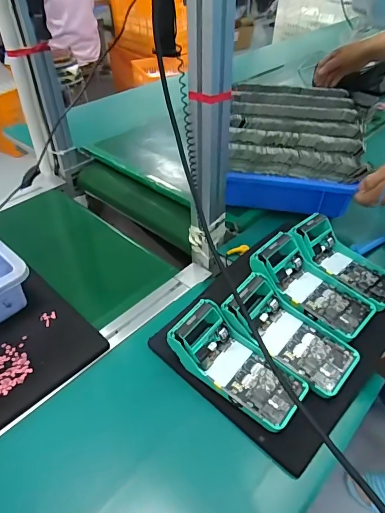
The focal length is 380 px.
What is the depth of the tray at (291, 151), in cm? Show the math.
Opposite edges: (229, 167), (369, 167)
Actual span: about 29.9 cm
Apparent span = 369 - 229 = 140 px
Depth = focal length * actual span / apparent span = 380 * 29.9 / 140 = 81.2 cm
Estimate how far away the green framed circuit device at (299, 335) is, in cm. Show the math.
Opposite edges: (228, 296), (341, 388)
Actual span: about 19.5 cm
Apparent span = sqrt((341 - 228)^2 + (388 - 296)^2) = 146 px
Depth = focal length * actual span / apparent span = 380 * 19.5 / 146 = 50.8 cm
